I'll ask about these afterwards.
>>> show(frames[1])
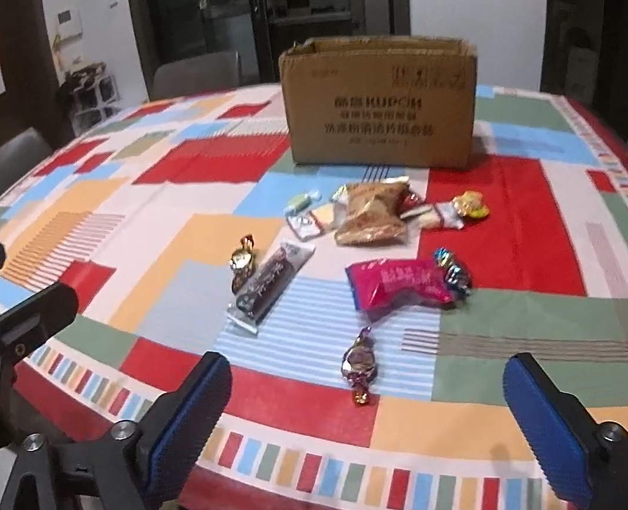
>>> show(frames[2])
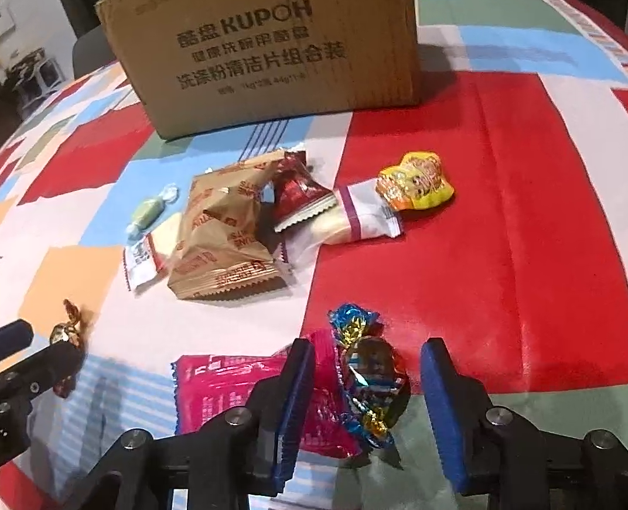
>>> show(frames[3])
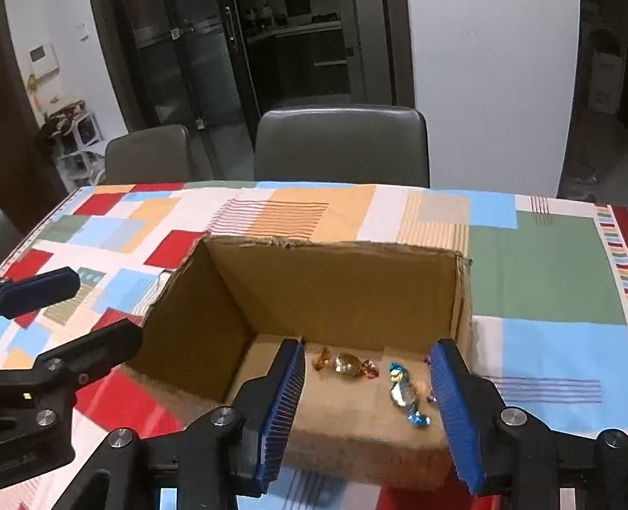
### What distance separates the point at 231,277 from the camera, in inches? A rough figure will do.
Measured from the camera, the point at 231,277 is 14 inches away.

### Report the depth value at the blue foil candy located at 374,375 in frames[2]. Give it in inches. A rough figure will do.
From the lens, the blue foil candy located at 374,375 in frames[2] is about 5 inches away.

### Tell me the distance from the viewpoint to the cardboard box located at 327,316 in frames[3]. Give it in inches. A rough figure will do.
The cardboard box located at 327,316 in frames[3] appears at a camera distance of 14 inches.

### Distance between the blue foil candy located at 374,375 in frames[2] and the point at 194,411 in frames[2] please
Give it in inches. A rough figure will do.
The actual distance between the blue foil candy located at 374,375 in frames[2] and the point at 194,411 in frames[2] is close to 3 inches.

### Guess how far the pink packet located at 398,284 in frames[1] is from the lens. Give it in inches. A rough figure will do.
The picture puts the pink packet located at 398,284 in frames[1] at a depth of 10 inches.

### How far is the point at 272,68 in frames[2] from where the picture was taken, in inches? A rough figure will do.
The estimated depth of the point at 272,68 in frames[2] from the camera is 9 inches.

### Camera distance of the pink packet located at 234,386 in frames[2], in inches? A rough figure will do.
From the look of it, the pink packet located at 234,386 in frames[2] is 5 inches from the camera.

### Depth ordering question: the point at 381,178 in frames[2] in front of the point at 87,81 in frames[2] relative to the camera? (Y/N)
Y.

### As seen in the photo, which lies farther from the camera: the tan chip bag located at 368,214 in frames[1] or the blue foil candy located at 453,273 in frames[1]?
Of the pair the tan chip bag located at 368,214 in frames[1] and the blue foil candy located at 453,273 in frames[1], the one farther out is the tan chip bag.

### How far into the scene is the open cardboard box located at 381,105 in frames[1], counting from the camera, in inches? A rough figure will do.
The distance between the lens and the open cardboard box located at 381,105 in frames[1] is 15 inches.

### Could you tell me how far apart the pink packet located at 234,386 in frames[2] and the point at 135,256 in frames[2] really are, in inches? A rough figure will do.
The distance from the pink packet located at 234,386 in frames[2] to the point at 135,256 in frames[2] is 5 inches.

